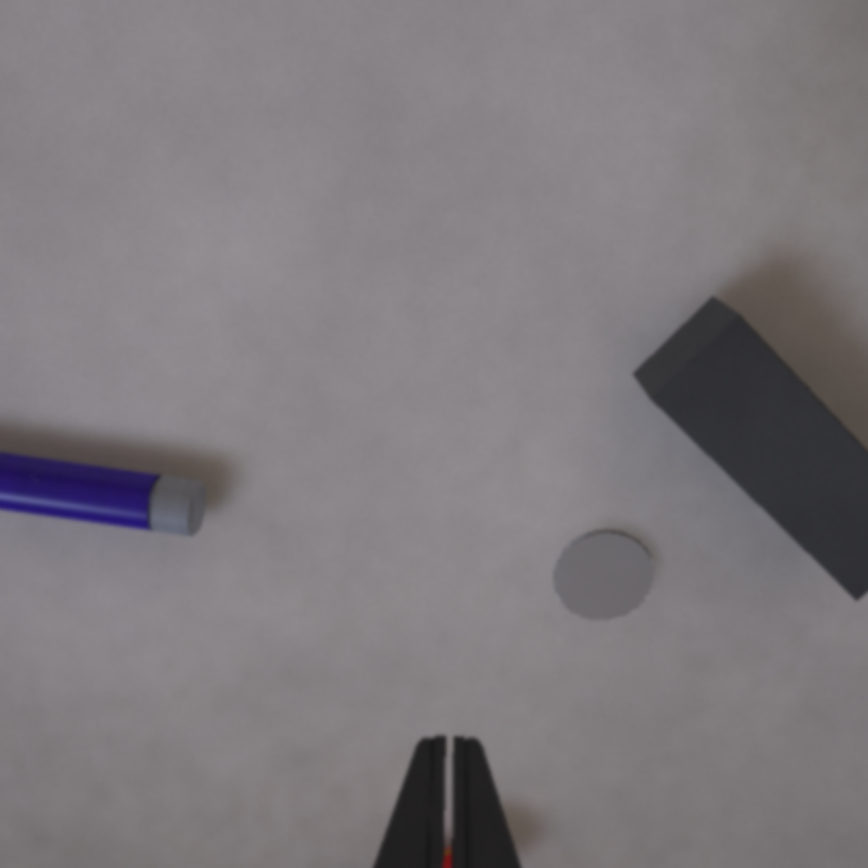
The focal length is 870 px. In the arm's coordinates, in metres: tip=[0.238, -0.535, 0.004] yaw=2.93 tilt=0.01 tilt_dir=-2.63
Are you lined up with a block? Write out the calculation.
Block: at (786, 447)
Spot straight below the gripper: (451, 495)
Gap right in the picture ≈ 0.067 m
Gap up in the picture ≈ 0.020 m
Picture right, in the arm's axes = (cos(yaw), sin(yaw)) = (cos(2.93), sin(2.93)) = (-0.978, 0.210)
Picture up, in the arm's axes = (-sin(yaw), cos(yaw)) = (-0.210, -0.978)
Move = gap right × picture right + gap up × picture up = 0.067 × (-0.978, 0.210) + 0.020 × (-0.210, -0.978) = (-0.070, -0.005) m
Goal = tip + move = (0.238, -0.535) + (-0.070, -0.005) = (0.168, -0.540) m
Length of the move = √((-0.070)² + (-0.005)²) = 0.070 m
Lined up (within 0.02 m)? 0.070 ≥ 0.02, so no
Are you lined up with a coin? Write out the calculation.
Coin: at (603, 575)
Spot straight below the gripper: (451, 495)
Gap right in the picture ≈ 0.037 m
Gap up in the picture ≈ -0.020 m
Picture right, in the arm's axes = (cos(yaw), sin(yaw)) = (cos(2.93), sin(2.93)) = (-0.978, 0.210)
Picture up, in the arm's axes = (-sin(yaw), cos(yaw)) = (-0.210, -0.978)
Move = gap right × picture right + gap up × picture up = 0.037 × (-0.978, 0.210) + (-0.020) × (-0.210, -0.978) = (-0.032, 0.027) m
Goal = tip + move = (0.238, -0.535) + (-0.032, 0.027) = (0.206, -0.508) m
Length of the move = √((-0.032)² + 0.027²) = 0.042 m
Lined up (within 0.02 m)? 0.042 ≥ 0.02, so no
